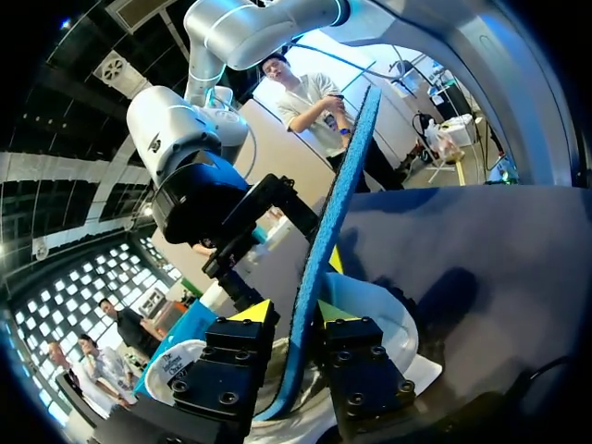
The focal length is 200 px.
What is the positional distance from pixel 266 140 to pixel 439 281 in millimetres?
2027

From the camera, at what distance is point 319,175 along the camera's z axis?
2037mm

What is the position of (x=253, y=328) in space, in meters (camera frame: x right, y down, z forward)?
(-0.018, 0.046, 0.077)

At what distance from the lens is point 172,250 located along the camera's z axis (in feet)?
7.346

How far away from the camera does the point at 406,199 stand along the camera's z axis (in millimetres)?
332

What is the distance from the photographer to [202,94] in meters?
0.442

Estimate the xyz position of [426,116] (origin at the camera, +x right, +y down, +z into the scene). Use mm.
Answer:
(1592, -1329, 1673)

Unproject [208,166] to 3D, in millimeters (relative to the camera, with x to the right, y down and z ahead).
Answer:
(-71, -50, 145)

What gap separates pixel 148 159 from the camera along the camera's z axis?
0.554ft

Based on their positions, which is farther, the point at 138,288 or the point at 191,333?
the point at 138,288

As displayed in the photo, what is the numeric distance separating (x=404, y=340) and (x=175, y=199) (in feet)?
0.590

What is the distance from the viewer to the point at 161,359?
0.104 meters

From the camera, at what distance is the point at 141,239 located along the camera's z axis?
540.1 cm

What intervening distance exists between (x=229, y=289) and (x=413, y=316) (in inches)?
7.74

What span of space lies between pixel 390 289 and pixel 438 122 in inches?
103.33

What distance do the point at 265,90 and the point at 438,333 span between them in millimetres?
2040

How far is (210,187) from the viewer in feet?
0.428

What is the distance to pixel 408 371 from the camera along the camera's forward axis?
9.8cm

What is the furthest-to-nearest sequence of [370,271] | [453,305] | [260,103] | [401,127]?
1. [401,127]
2. [260,103]
3. [370,271]
4. [453,305]

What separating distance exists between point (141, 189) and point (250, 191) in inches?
301.70

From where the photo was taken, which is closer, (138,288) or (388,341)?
(388,341)

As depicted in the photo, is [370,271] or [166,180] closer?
[166,180]

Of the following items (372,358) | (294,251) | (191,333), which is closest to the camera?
(372,358)
